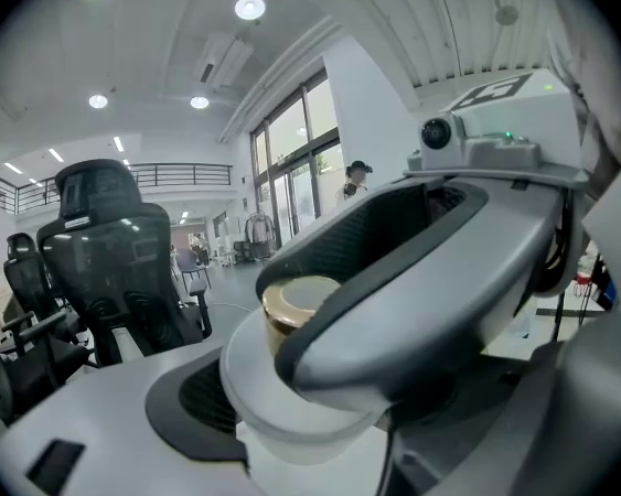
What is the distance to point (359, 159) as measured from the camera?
7.706ft

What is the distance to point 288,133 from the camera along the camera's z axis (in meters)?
3.719

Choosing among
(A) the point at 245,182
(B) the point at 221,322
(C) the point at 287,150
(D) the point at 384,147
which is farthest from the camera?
(A) the point at 245,182

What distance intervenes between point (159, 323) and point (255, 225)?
162.37 inches

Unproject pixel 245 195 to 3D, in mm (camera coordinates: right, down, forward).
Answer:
(-2023, -1655, 4901)

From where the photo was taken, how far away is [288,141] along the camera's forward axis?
147.61 inches

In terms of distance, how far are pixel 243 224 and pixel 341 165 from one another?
11.350ft

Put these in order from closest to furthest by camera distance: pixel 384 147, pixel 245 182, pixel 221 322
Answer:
1. pixel 221 322
2. pixel 384 147
3. pixel 245 182

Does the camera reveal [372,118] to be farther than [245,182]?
No

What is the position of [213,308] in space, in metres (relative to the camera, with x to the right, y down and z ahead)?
(-1.312, 0.801, 1.966)

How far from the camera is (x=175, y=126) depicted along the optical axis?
11.586ft

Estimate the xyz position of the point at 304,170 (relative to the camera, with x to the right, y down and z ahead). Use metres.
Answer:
(-0.122, -1.760, 3.579)

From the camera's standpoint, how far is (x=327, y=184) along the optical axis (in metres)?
3.286

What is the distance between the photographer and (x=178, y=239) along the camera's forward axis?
4258 mm

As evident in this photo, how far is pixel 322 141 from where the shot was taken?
3006 mm

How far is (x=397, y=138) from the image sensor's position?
1.900 metres

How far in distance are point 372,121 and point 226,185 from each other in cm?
469.8

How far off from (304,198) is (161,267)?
138.97 inches

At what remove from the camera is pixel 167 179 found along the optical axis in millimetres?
3763

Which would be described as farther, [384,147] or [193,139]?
[193,139]

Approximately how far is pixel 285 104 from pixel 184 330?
516.4 cm

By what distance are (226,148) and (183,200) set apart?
2.272m

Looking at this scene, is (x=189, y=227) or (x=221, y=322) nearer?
(x=221, y=322)
